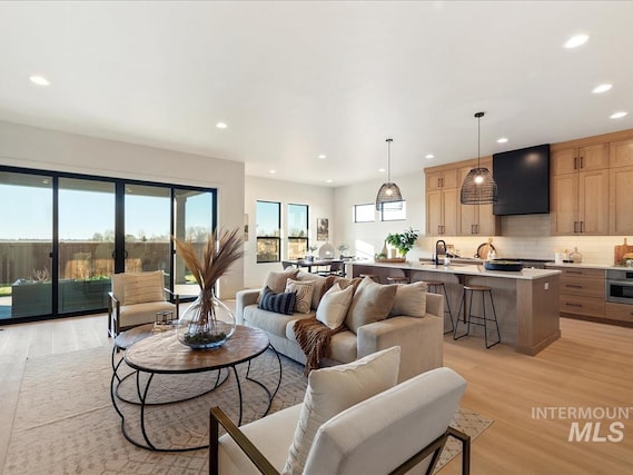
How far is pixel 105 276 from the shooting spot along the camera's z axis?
217 inches

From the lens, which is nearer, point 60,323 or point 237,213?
point 60,323

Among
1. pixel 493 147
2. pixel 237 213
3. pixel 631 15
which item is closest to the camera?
pixel 631 15

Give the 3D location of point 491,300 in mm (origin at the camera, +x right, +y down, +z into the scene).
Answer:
(2250, 817, 4166)

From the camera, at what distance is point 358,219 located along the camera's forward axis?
9.64 m

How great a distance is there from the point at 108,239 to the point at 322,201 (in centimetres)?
593

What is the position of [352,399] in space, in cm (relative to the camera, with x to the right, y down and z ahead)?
(13, 57, 114)

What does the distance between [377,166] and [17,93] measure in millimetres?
6086

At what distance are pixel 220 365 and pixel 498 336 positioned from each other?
3547mm

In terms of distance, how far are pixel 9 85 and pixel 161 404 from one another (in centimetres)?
378

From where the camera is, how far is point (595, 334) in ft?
14.4

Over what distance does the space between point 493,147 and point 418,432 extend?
6.02m

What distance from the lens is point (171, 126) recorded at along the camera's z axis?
4.72m

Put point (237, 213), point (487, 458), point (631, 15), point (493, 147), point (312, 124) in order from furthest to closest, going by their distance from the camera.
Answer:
point (237, 213) → point (493, 147) → point (312, 124) → point (631, 15) → point (487, 458)

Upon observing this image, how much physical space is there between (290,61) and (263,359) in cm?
302

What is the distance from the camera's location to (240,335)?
8.77 ft

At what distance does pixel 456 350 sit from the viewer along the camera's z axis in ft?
12.5

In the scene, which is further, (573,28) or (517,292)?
(517,292)

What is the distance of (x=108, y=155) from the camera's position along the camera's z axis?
5377mm

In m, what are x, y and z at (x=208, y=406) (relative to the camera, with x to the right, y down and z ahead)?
(-0.84, 1.32, 2.49)

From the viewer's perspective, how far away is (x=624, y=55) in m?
2.89

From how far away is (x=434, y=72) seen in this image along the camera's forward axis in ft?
10.5

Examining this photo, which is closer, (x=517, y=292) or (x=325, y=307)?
(x=325, y=307)
